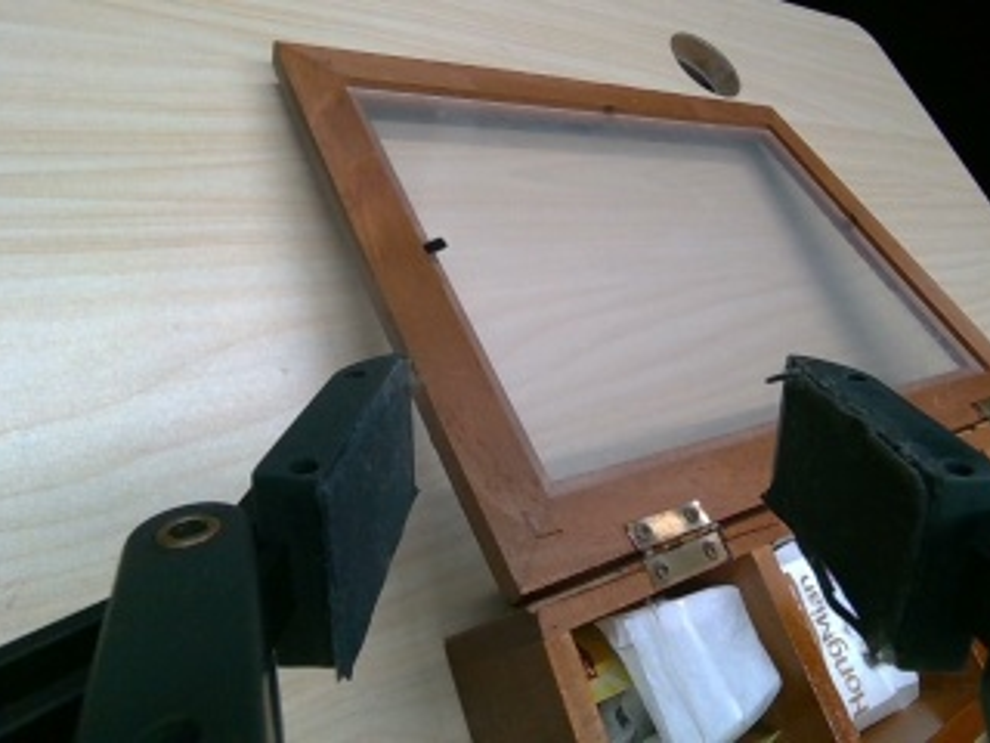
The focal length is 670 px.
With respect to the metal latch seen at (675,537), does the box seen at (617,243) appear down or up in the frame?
Up
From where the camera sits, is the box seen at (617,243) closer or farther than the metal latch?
Farther
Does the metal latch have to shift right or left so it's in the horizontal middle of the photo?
Left
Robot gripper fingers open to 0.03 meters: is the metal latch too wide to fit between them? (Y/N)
N
